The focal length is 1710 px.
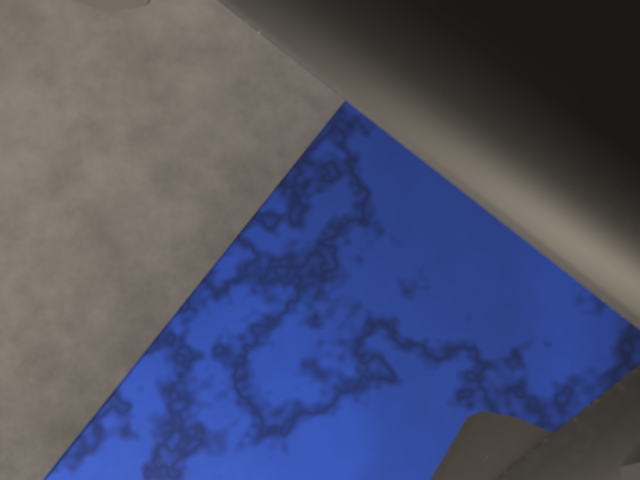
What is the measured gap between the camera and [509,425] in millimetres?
746

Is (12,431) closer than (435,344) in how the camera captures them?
No

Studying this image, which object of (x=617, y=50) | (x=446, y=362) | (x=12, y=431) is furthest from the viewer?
(x=12, y=431)

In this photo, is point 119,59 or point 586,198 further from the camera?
point 119,59

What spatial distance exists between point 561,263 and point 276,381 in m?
0.630

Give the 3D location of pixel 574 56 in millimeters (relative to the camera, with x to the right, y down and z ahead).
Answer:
(49, -35, 327)

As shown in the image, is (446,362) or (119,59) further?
(119,59)

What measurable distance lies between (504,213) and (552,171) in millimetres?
28

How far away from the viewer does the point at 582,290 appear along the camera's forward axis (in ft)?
3.267

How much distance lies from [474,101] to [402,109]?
0.086ft

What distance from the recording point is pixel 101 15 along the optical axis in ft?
6.727

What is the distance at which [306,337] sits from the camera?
0.986m

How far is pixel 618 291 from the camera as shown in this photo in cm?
33.4

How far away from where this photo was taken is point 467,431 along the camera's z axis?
76.8cm

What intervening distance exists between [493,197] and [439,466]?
43.9cm

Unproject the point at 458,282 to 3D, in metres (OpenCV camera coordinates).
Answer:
(0.081, 0.025, 0.998)

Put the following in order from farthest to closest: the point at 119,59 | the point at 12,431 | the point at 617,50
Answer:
the point at 119,59 > the point at 12,431 > the point at 617,50

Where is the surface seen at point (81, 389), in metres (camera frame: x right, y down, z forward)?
(-0.264, 0.166, 1.892)

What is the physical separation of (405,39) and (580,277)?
6.1 centimetres

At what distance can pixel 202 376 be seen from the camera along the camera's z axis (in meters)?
0.978

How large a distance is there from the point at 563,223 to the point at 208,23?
5.701 feet

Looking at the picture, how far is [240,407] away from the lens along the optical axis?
0.972 meters

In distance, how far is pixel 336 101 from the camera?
2011mm
